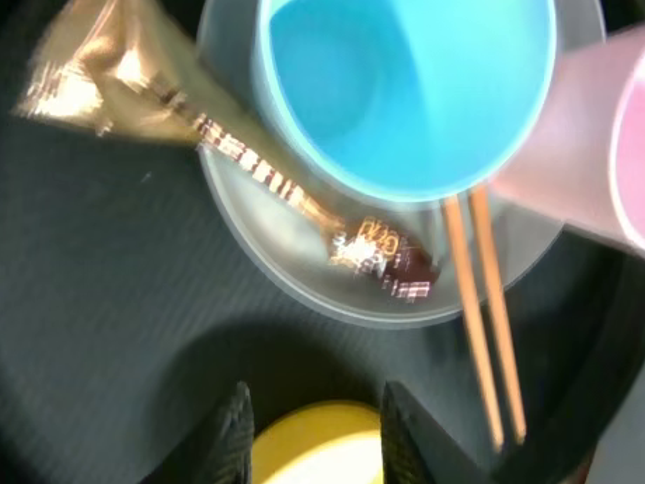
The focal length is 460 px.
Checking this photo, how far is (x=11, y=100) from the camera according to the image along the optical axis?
161mm

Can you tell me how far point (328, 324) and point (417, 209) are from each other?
0.225ft

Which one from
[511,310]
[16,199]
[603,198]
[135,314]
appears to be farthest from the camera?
[511,310]

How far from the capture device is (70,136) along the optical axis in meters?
0.17

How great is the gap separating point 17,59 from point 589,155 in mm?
195

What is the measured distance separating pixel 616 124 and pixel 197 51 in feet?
0.45

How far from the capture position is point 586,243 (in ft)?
0.85

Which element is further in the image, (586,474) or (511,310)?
(586,474)

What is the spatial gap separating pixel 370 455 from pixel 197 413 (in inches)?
3.65

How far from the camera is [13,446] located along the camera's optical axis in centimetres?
17.9

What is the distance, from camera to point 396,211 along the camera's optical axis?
0.683 feet

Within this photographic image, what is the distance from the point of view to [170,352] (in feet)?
0.65

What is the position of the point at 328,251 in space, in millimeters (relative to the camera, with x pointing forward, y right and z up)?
(197, 3, -4)

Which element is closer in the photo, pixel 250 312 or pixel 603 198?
pixel 603 198

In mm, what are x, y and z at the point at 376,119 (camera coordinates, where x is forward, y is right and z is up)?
(191, 23, 51)

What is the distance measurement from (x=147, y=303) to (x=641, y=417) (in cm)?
29.6

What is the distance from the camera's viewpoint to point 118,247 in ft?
0.60

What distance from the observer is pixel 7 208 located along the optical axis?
16.7 centimetres

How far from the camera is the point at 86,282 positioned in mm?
181

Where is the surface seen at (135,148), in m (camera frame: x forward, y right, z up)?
(0.177, -0.073, 0.037)

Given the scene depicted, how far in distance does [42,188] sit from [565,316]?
10.77 inches

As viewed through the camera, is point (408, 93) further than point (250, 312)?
No

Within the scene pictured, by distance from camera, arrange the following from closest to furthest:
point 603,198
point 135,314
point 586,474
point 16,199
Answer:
point 603,198, point 16,199, point 135,314, point 586,474
